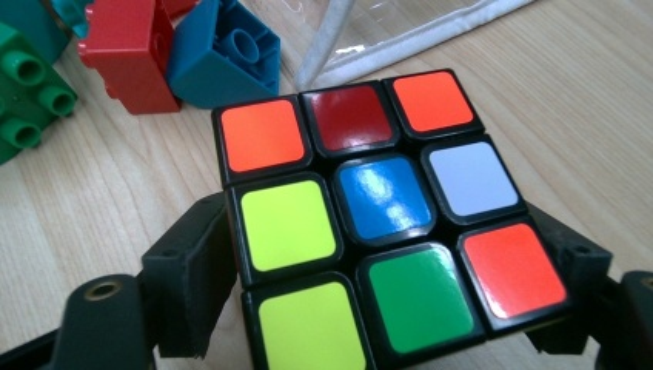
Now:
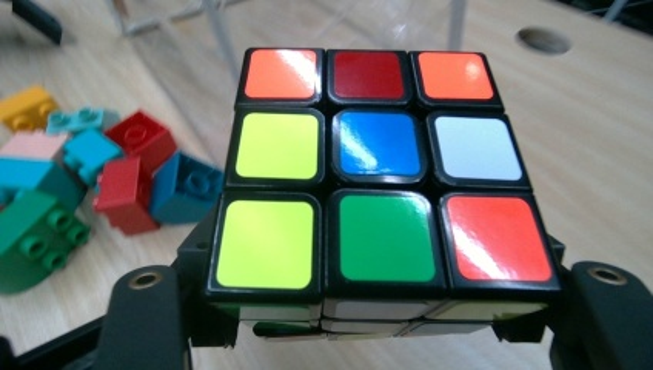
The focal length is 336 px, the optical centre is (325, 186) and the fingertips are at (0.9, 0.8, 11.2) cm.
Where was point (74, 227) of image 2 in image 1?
[51, 87]
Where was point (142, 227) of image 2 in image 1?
[154, 103]
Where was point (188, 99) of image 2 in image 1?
out of view
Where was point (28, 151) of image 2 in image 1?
out of view
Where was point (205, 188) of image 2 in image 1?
[254, 59]
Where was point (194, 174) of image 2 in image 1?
[240, 32]
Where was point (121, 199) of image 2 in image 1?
[125, 49]
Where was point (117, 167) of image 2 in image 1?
[118, 0]
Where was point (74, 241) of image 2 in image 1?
[52, 108]
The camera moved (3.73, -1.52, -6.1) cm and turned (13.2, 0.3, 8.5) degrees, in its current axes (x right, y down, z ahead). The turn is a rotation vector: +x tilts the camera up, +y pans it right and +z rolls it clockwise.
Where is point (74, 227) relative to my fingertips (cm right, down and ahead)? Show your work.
Same point in image 1: (51, 87)
Lens distortion: small
Corrected for the turn = (51, 87) rotated by (-13.2, -0.3, -8.5) degrees = (50, 207)
Parallax in x = 50 − 74 = -24 px
Pixels from centre = 50 − 325 = -275 px
Depth = (focal length × move right − pixels from centre × move ahead) ÷ parallax = (336 × 3.73 − (-275) × (-6.1)) ÷ (-24) = (1253.28 − 1677.5) ÷ (-24) = -424.22 ÷ (-24) = 17.7 cm
Right of the camera = (x − centre x) × depth ÷ focal length = (74 − 325) × 17.7 ÷ 336 = -13.2 cm
Down from the camera = (y − centre y) × depth ÷ focal length = (227 − 186) × 17.7 ÷ 336 = 2.2 cm
From the fingertips = (right, down, depth) − fingertips = (-13.2, 2.2, 17.7) − (0.9, 0.8, 11.2) = (-14.1, 1.4, 6.5) cm
Between the fingers? no
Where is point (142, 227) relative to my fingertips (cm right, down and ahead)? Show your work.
Same point in image 1: (154, 103)
Lens distortion: small
Corrected for the turn = (154, 103) rotated by (-13.2, -0.3, -8.5) degrees = (151, 207)
Parallax in y = 207 − 227 = -20 px
Pixels from centre = 207 − 186 = 21 px
Depth = (focal length × move down − pixels from centre × move ahead) ÷ parallax = (336 × (-1.52) − 21 × (-6.1)) ÷ (-20) = (-510.72 − (-128.1)) ÷ (-20) = -382.62 ÷ (-20) = 19.1 cm
Right of the camera = (x − centre x) × depth ÷ focal length = (142 − 325) × 19.1 ÷ 336 = -10.4 cm
Down from the camera = (y − centre y) × depth ÷ focal length = (227 − 186) × 19.1 ÷ 336 = 2.3 cm
From the fingertips = (right, down, depth) − fingertips = (-10.4, 2.3, 19.1) − (0.9, 0.8, 11.2) = (-11.3, 1.5, 7.9) cm
Between the fingers? no
